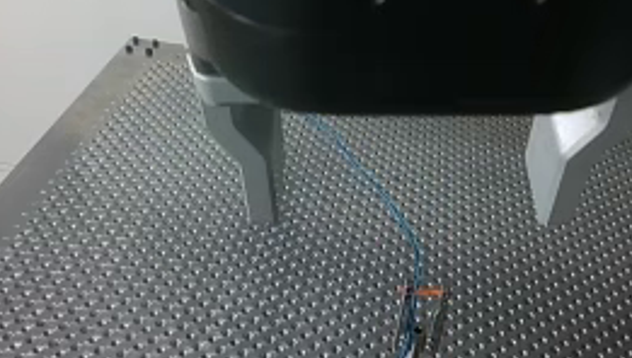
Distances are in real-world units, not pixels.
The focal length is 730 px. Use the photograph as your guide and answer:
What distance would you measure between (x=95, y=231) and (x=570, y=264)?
499 mm

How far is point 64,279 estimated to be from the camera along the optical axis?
71.2 centimetres

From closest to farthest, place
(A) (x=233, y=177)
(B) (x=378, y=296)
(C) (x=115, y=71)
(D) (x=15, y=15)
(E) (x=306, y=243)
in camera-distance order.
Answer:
(B) (x=378, y=296) → (E) (x=306, y=243) → (A) (x=233, y=177) → (C) (x=115, y=71) → (D) (x=15, y=15)

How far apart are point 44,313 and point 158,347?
0.111 meters

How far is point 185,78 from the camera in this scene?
41.34 inches

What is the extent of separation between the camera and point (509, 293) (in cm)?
73.2

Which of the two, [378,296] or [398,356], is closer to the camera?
[398,356]

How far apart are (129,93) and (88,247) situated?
0.319 m

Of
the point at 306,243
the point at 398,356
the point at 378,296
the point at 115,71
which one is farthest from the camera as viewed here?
the point at 115,71

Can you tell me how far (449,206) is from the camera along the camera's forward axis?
2.770 ft

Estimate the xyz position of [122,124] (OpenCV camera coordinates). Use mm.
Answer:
(-244, -69, 943)

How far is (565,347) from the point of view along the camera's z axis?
0.679 meters

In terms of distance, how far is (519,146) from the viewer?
964mm

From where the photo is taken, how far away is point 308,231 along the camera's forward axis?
2.603 ft

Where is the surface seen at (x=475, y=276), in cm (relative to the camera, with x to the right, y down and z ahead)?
(16.4, 10.1, 74.9)

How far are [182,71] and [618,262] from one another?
64.0 centimetres

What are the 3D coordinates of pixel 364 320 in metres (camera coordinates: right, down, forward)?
(0.046, 0.133, 0.692)

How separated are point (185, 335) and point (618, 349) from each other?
15.79 inches

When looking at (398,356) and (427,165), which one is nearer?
(398,356)

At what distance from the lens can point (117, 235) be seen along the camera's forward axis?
0.769 metres

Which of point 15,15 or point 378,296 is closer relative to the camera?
point 378,296

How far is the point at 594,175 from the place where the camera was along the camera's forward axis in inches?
36.06

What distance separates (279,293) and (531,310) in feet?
0.811
